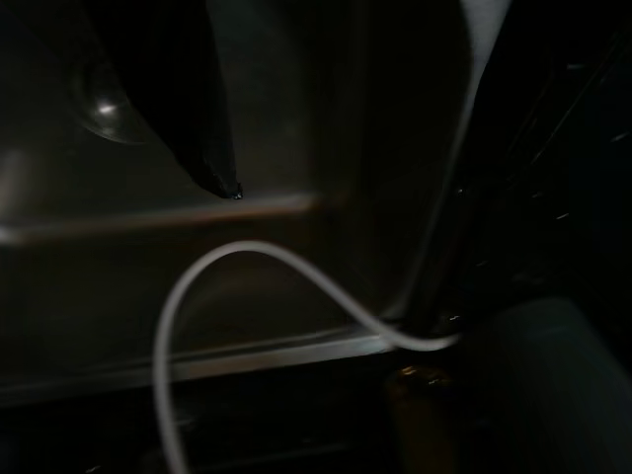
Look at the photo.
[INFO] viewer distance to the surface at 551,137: 5.5 in
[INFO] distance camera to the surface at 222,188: 3.7 in
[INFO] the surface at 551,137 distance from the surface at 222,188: 4.5 in
